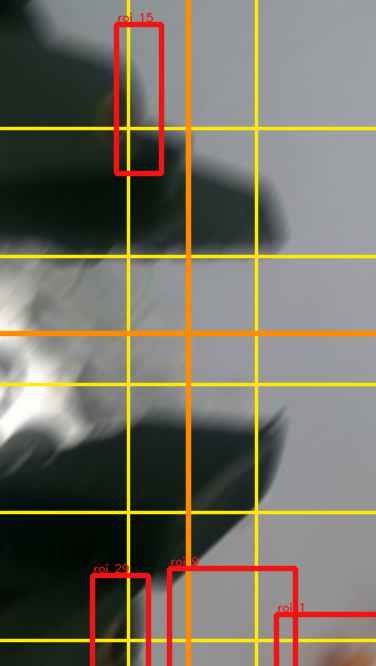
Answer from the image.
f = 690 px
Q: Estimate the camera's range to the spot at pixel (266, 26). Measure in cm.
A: 27.5cm
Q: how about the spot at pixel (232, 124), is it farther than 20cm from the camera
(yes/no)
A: yes
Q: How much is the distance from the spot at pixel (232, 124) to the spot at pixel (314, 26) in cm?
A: 6.8cm
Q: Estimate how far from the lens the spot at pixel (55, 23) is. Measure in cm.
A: 21.5cm
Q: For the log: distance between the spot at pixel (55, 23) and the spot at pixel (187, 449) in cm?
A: 16.8cm
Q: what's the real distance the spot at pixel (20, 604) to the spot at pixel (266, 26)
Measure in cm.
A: 26.0cm
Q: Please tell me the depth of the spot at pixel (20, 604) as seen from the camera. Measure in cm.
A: 7.3cm
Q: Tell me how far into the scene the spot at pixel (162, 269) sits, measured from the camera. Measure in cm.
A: 26.8cm
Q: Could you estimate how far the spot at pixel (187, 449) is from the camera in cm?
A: 10.2cm
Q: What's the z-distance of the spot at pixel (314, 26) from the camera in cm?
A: 29.4cm
